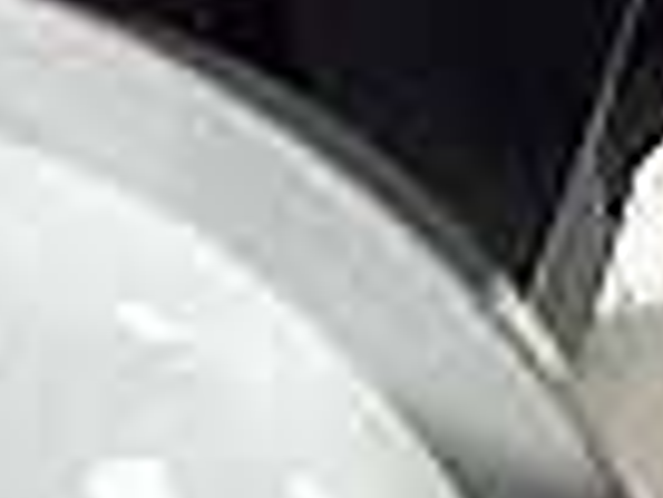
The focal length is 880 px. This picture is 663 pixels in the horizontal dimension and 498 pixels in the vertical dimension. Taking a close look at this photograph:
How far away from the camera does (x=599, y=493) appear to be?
0.109m

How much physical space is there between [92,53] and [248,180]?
0.084ft

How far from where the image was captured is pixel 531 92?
1.340ft

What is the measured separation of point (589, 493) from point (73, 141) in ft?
0.278

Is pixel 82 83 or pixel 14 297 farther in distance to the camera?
pixel 14 297

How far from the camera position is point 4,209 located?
14.6cm

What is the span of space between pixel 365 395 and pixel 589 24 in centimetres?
31.2

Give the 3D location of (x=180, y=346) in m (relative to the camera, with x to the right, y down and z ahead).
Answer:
(-0.025, 0.016, 0.151)

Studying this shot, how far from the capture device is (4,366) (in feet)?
0.526

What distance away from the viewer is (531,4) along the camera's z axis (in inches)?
15.98

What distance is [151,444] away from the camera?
158mm

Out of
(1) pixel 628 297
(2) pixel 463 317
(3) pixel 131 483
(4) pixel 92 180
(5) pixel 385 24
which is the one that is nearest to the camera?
(2) pixel 463 317

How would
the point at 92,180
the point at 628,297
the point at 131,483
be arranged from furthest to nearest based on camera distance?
the point at 628,297, the point at 131,483, the point at 92,180

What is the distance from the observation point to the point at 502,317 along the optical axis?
0.111 meters

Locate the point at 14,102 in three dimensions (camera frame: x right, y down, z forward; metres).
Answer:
(-0.044, -0.021, 0.127)

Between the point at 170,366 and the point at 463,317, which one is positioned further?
the point at 170,366

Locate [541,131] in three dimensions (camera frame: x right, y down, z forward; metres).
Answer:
(0.099, -0.055, 0.408)

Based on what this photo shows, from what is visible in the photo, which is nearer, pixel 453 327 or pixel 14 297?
pixel 453 327

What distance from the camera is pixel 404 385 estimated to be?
0.122 m

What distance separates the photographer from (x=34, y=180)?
140mm

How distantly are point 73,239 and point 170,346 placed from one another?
0.079 feet

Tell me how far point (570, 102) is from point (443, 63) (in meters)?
0.065
